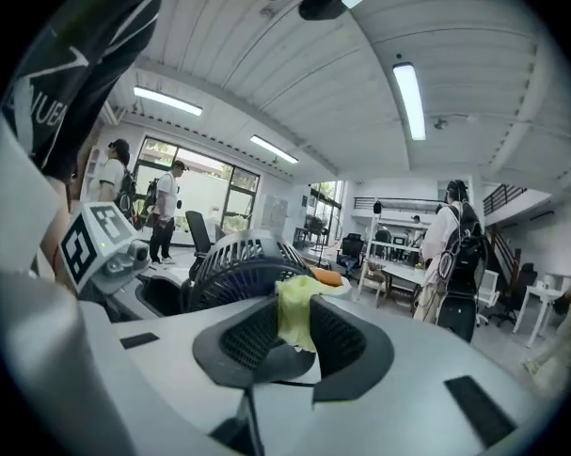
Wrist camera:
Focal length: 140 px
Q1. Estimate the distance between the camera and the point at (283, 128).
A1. 2.48m.

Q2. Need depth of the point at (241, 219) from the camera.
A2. 4.67m.

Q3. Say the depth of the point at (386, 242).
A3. 2.38m.

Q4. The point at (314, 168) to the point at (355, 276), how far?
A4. 3.21m.

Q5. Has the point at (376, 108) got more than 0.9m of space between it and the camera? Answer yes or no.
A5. Yes.

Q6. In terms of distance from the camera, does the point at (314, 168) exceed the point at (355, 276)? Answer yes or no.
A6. Yes.

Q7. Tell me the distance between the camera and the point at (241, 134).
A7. 2.96m.

